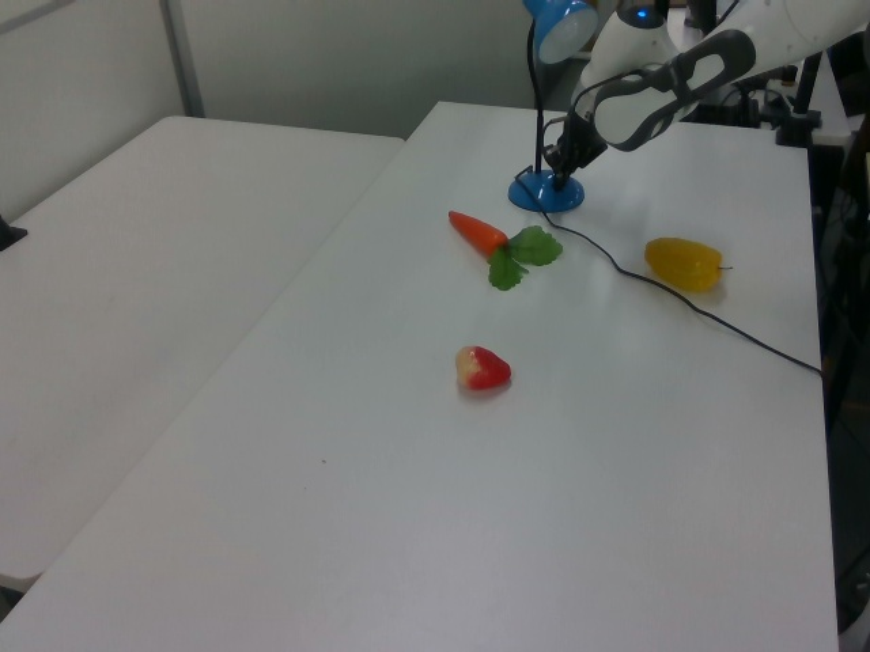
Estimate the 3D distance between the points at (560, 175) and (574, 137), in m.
0.110
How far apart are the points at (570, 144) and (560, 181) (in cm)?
10.0
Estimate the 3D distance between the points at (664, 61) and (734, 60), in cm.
17.6
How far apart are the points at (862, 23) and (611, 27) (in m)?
0.348
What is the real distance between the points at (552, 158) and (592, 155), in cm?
9.4
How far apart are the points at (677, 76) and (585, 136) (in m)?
0.275
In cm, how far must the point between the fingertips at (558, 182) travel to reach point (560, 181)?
2.2
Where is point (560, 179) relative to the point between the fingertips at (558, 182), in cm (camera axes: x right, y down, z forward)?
0.1, -0.1, -2.3
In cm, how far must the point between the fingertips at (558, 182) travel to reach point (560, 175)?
3.2
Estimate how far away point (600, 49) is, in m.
1.220
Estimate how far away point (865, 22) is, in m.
0.950
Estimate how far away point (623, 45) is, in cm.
118.8
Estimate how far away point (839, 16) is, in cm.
94.5
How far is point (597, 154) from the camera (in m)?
1.432
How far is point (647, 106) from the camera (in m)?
1.118
